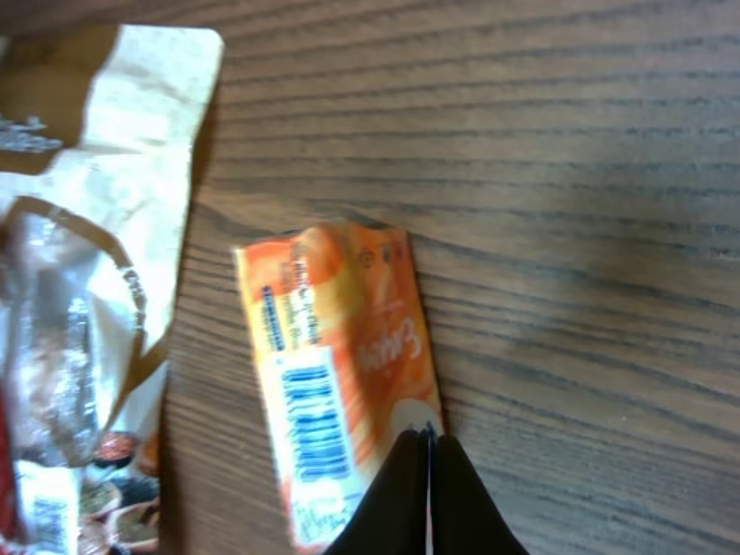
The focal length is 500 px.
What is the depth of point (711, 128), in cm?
12.5
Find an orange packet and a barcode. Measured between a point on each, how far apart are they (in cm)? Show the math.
Orange packet: at (343, 364), depth: about 11.4 cm
Barcode: at (319, 440), depth: about 11.4 cm
Difference across the image: about 1.8 cm
Depth difference = 11.4 - 11.4 = 0.0 cm
Distance = sqrt(difference across the image^2 + depth difference^2) = sqrt(1.8^2 + 0.0^2) = 1.8 cm
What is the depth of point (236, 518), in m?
0.19
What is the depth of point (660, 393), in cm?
13.4
